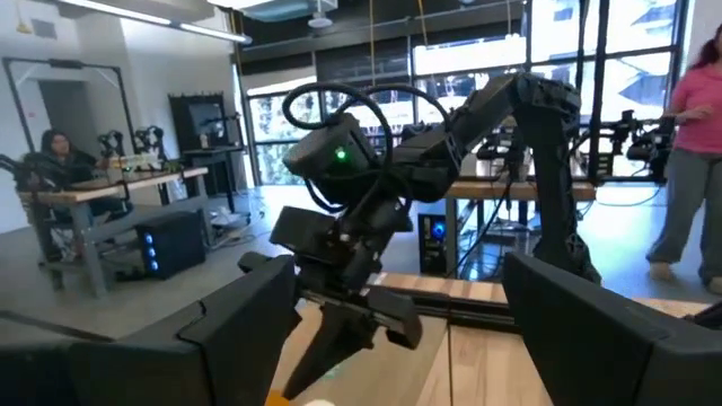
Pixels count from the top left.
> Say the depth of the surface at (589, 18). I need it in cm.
322.7 cm, roughly.
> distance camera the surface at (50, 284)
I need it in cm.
306.6 cm or so.
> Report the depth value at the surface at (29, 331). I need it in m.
It's roughly 2.362 m from the lens.
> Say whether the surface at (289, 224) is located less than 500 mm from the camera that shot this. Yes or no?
Yes.
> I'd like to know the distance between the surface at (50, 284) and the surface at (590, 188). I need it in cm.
~403.2 cm
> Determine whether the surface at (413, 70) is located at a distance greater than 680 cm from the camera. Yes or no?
No.
